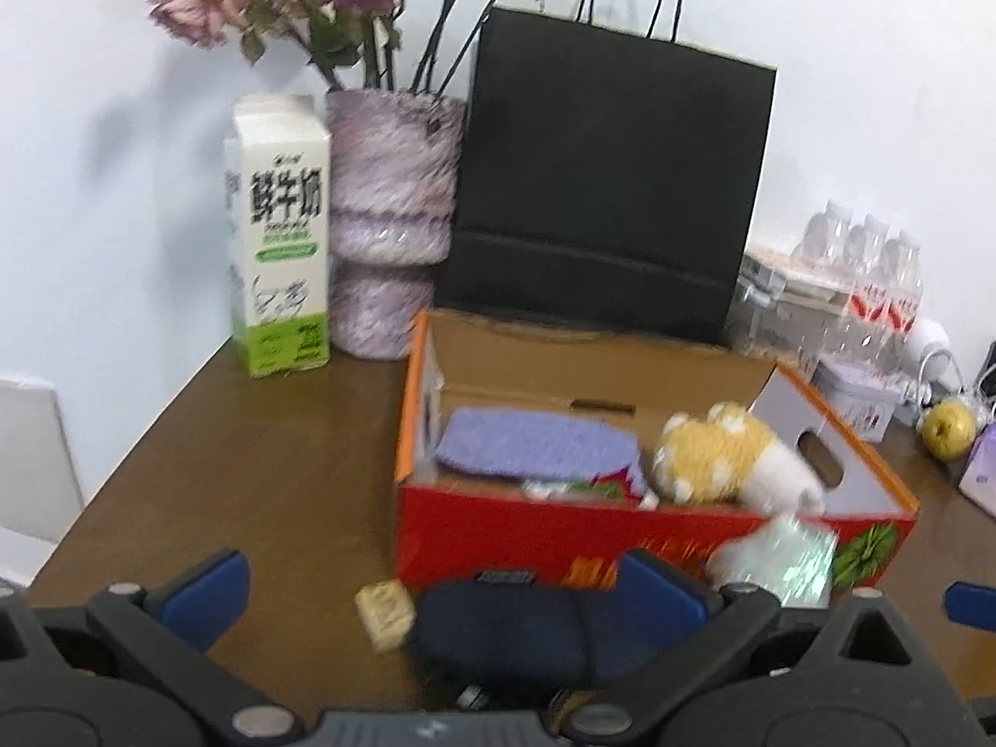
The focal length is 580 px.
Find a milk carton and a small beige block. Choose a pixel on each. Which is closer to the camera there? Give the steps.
Milk carton: pixel (281, 254), depth ≈ 43.7 cm
Small beige block: pixel (388, 602), depth ≈ 26.8 cm
Depths: 26.8 < 43.7
Answer: small beige block
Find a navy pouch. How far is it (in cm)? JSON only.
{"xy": [499, 628], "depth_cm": 23.0}
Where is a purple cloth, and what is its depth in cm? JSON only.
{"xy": [532, 442], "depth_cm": 39.5}
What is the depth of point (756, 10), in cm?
42.1
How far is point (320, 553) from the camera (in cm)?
30.9
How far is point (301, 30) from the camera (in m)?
0.384
